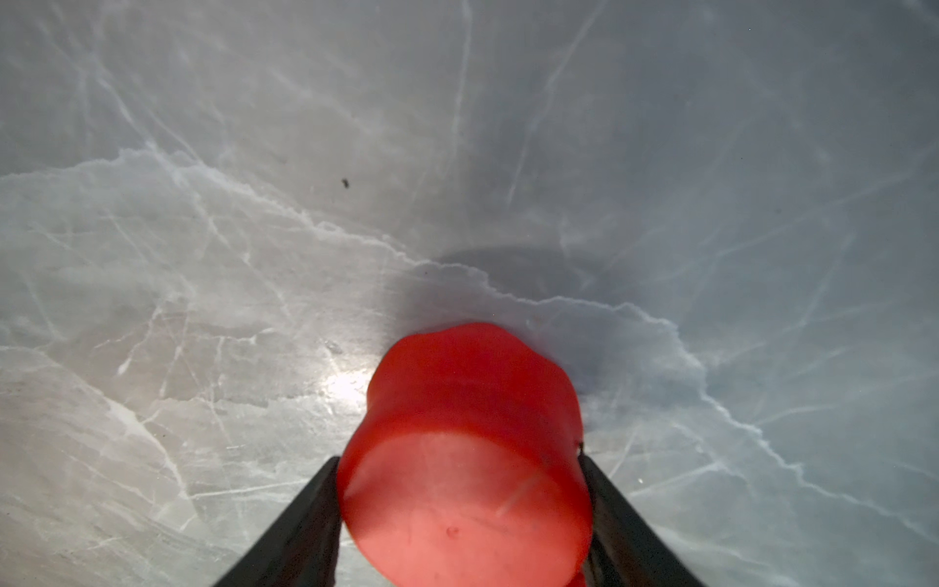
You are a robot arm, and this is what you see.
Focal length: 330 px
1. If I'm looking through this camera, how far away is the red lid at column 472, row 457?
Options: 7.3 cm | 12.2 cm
7.3 cm
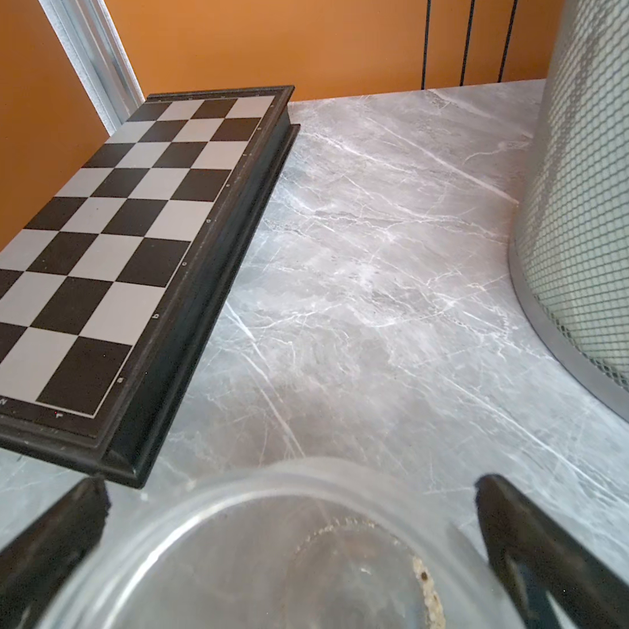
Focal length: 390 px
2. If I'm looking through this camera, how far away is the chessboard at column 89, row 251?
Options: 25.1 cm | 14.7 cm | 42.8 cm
25.1 cm
